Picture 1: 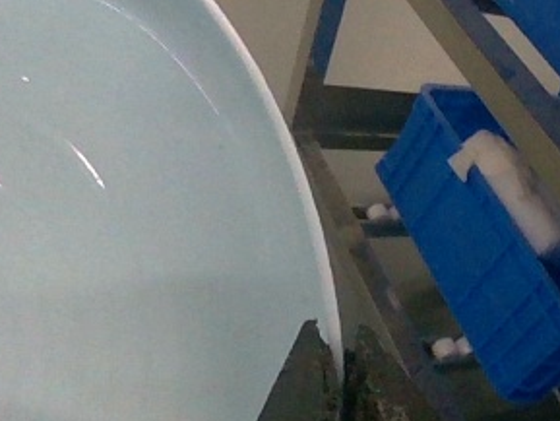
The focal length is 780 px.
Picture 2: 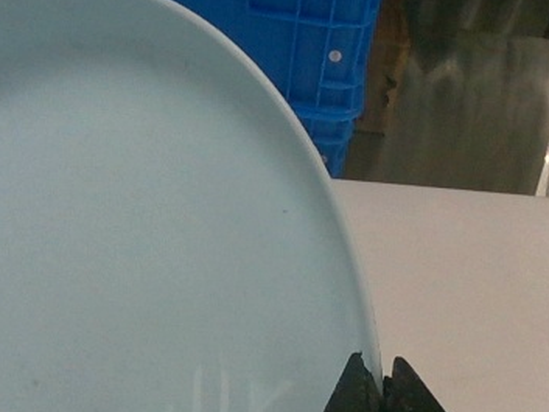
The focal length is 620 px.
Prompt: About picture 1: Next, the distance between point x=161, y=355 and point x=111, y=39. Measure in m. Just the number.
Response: 0.054

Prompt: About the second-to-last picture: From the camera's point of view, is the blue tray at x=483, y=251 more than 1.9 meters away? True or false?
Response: false

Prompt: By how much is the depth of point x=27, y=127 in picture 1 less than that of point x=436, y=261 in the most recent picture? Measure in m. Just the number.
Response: 0.348

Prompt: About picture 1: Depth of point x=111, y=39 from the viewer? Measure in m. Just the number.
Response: 0.131

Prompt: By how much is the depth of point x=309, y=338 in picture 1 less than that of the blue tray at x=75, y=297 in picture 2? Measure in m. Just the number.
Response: 0.054

